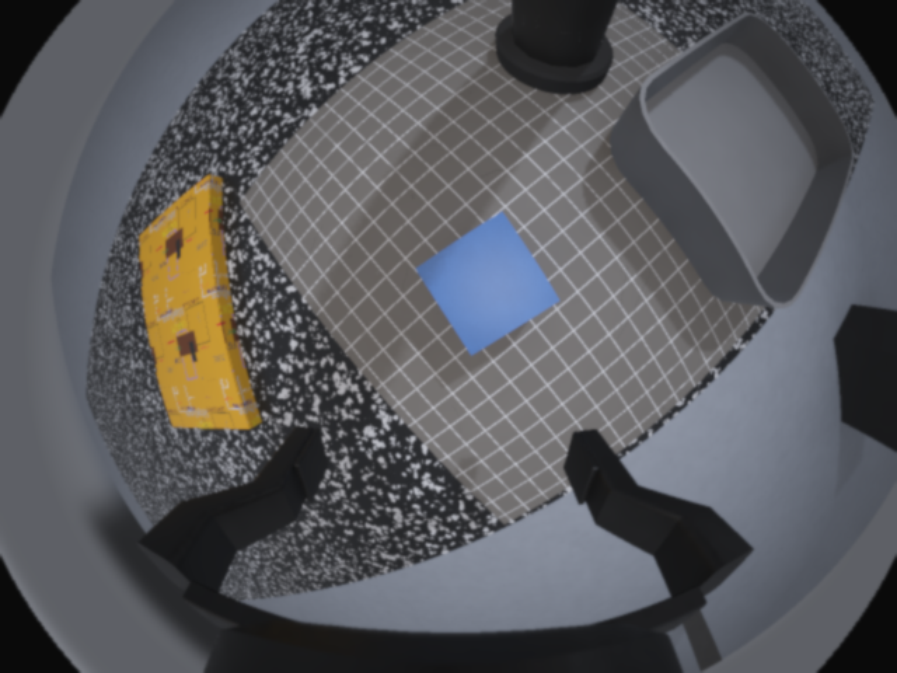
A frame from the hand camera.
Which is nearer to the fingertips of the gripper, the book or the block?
block
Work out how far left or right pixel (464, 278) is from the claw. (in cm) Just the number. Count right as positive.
+0.9
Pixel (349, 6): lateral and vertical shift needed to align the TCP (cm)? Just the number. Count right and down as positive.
(-9.9, -32.7)
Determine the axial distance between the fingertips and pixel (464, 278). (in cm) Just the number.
7.1
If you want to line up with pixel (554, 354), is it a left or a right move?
right
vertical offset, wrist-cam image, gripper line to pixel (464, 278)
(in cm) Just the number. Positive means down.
-4.7
